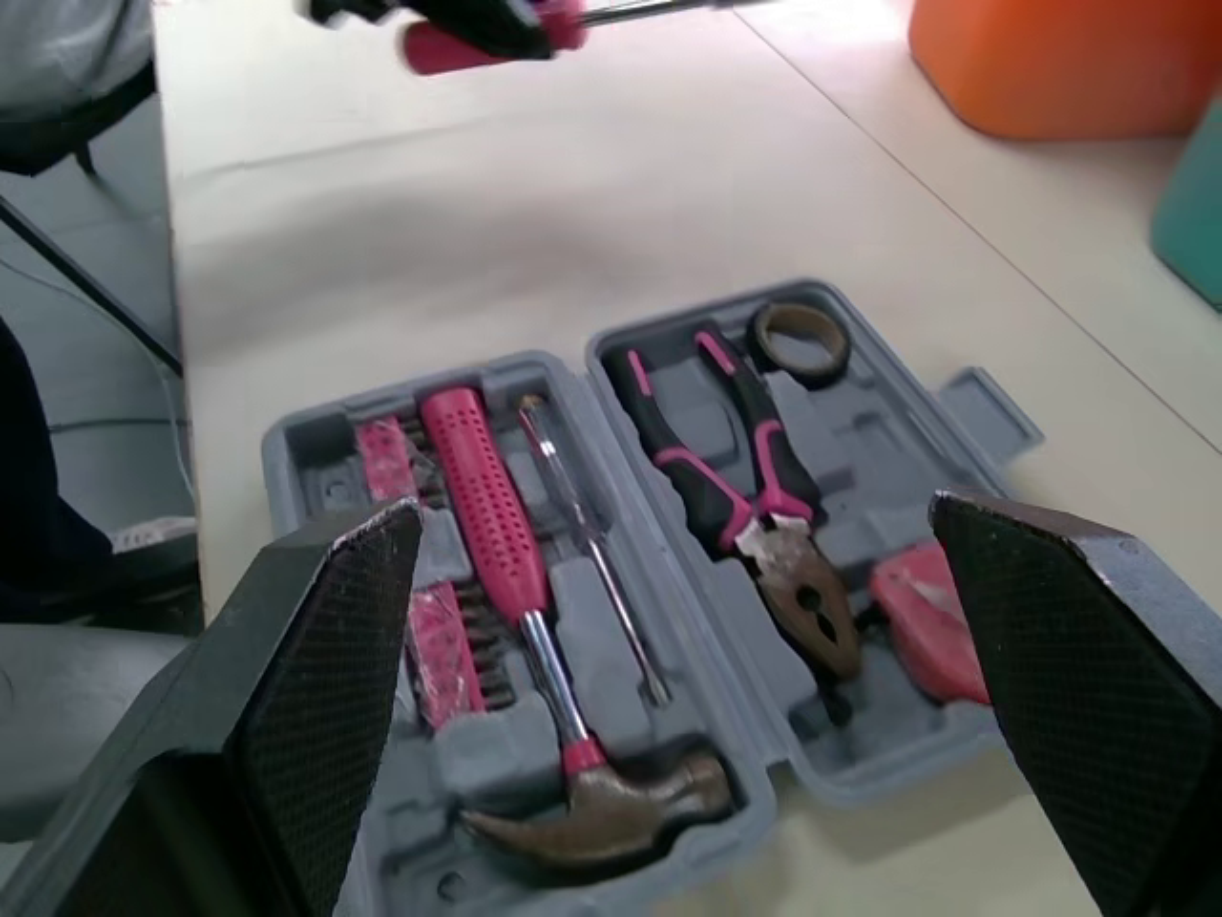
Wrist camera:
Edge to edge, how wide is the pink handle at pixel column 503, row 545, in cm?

2.2 centimeters

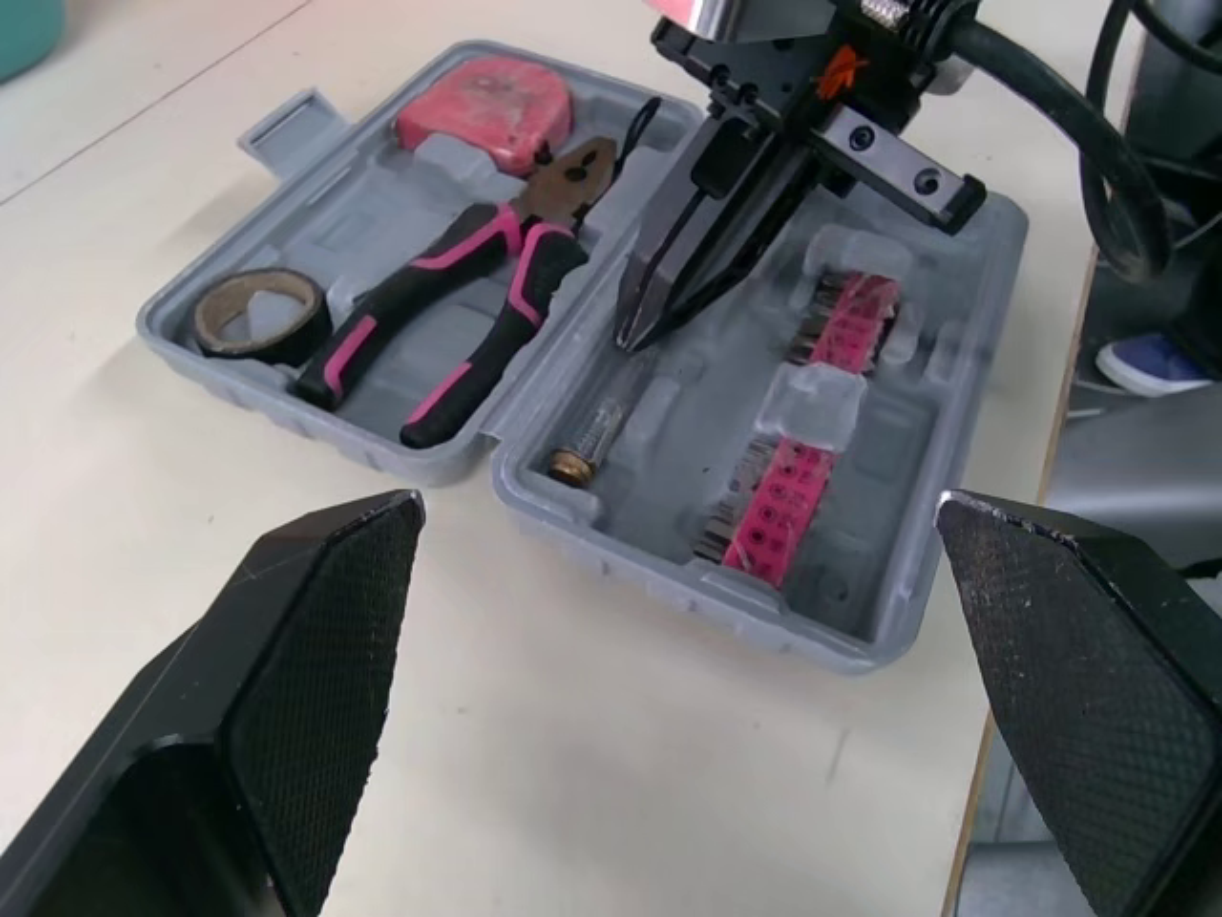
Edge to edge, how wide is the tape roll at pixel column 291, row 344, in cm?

4.3 centimeters

